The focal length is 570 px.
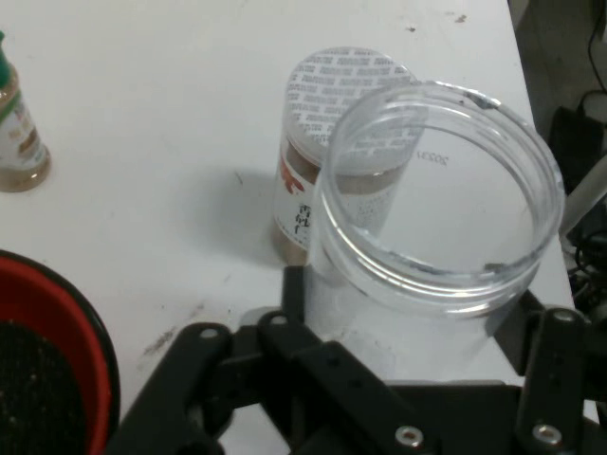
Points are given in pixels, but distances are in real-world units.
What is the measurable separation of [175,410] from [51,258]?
25.0 cm

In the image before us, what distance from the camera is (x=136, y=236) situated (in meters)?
0.340

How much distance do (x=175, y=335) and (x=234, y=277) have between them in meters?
0.047

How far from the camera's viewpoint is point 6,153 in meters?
0.318

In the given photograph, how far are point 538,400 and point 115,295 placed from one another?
260 millimetres

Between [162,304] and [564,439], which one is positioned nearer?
[564,439]

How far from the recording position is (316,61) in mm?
263

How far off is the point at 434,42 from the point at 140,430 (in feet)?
1.379

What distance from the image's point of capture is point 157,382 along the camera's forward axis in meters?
0.118

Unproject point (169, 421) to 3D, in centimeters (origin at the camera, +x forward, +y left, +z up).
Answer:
(10.5, 2.4, -3.5)

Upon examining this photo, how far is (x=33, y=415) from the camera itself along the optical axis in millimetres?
256

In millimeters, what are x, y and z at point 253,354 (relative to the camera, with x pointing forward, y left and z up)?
(137, 12, -31)

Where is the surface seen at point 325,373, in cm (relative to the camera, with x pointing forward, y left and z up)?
(11.0, -0.4, -2.8)

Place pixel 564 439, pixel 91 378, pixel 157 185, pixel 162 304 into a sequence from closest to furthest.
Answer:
pixel 564 439 < pixel 91 378 < pixel 162 304 < pixel 157 185

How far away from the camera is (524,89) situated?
0.440m

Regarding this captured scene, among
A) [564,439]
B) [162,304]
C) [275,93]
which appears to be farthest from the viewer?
[275,93]

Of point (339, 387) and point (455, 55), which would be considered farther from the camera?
point (455, 55)

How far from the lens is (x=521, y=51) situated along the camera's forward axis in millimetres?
1264

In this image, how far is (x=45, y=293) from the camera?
0.845ft

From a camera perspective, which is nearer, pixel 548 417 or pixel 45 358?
pixel 548 417

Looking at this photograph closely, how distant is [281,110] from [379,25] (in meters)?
0.124

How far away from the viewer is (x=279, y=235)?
329 millimetres

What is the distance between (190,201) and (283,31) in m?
0.169
